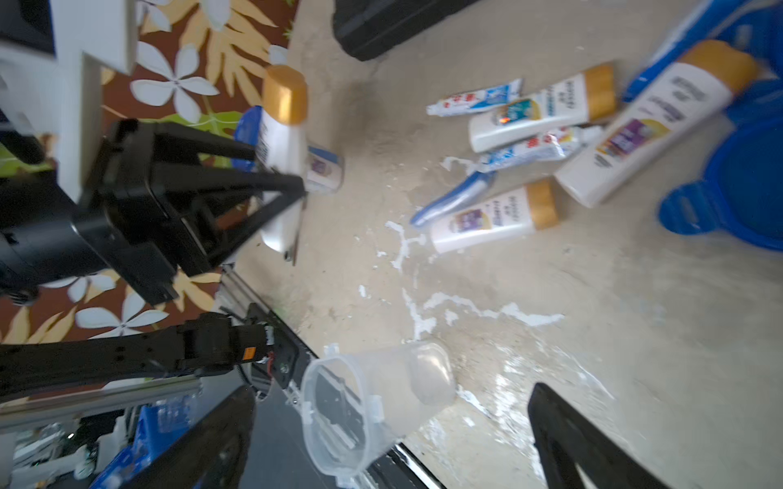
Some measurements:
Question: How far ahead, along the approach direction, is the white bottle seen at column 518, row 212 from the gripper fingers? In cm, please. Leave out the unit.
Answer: 17.3

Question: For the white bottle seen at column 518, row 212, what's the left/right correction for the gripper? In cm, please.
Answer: right by 11.5

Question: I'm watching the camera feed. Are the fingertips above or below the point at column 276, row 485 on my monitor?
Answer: above

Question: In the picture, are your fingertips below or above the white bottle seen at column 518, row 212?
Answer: below

